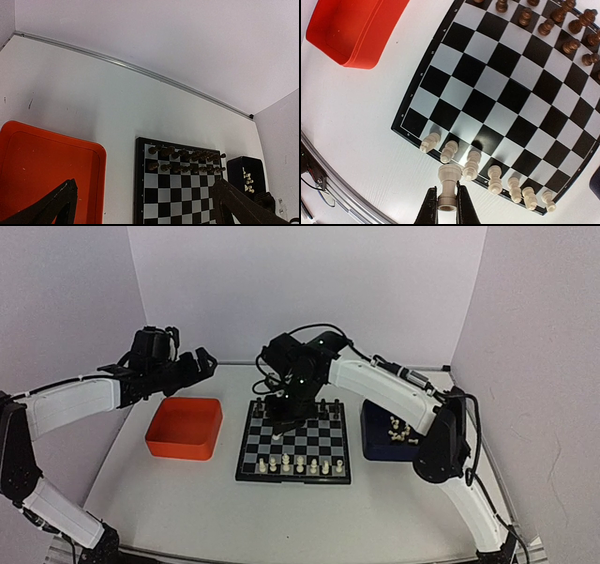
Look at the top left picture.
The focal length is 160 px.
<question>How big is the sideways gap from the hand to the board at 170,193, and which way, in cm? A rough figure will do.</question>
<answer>right 6 centimeters</answer>
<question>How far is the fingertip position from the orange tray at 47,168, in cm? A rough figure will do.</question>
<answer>23 centimeters</answer>
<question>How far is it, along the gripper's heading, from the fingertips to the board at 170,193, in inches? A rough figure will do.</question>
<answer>5 inches</answer>
